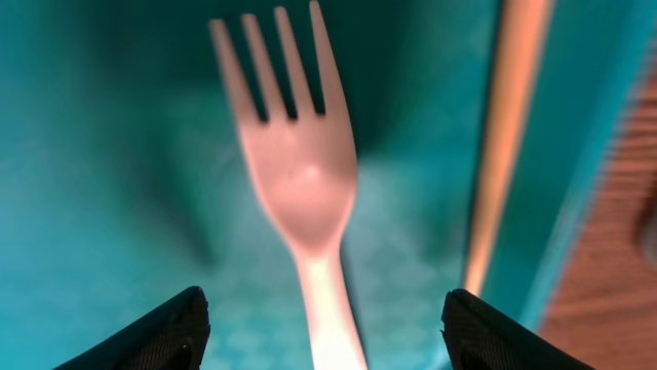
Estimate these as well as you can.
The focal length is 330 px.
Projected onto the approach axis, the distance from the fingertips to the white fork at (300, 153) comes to 0.5 centimeters.
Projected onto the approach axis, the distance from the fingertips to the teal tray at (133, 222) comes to 0.7 centimeters.
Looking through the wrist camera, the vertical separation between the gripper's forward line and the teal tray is 2.3 centimeters up.
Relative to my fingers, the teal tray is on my left.
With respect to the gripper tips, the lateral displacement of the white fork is 0.6 centimeters to the left.
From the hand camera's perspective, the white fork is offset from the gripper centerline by 4.4 centimeters up.
